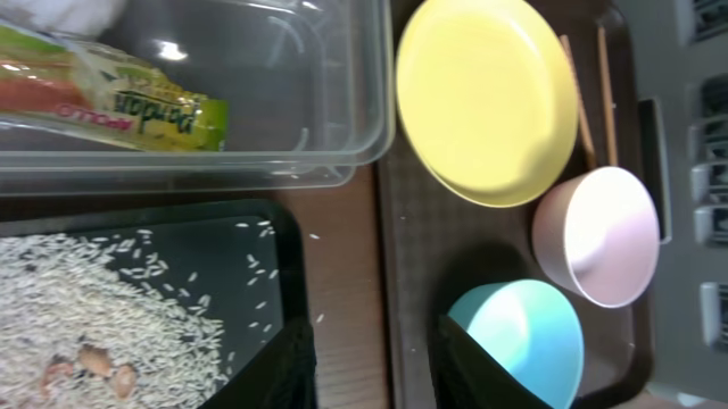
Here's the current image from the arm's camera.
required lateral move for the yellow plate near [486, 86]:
Right.
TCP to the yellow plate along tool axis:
27 cm.
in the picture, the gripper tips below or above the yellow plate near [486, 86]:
Below.
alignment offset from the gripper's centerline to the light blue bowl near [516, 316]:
13 cm to the right; 15 cm down.
